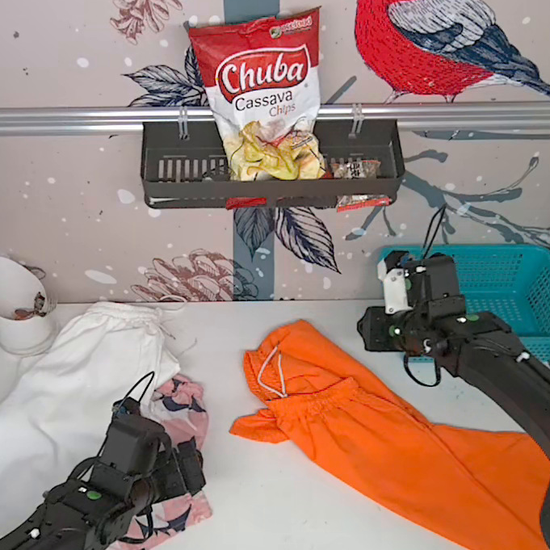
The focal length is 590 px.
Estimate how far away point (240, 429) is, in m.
1.034
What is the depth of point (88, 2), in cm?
83.9
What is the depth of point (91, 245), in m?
1.185
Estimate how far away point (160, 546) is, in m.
0.909
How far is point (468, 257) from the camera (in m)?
1.208
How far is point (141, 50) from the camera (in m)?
0.892
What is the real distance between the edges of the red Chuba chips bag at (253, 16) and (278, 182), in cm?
22.2
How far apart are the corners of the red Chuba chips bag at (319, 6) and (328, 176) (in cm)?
22.8
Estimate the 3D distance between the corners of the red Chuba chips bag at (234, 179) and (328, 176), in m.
0.146
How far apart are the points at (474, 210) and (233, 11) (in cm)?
59.6
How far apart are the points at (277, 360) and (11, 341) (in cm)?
51.8
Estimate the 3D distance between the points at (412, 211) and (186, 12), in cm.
55.2
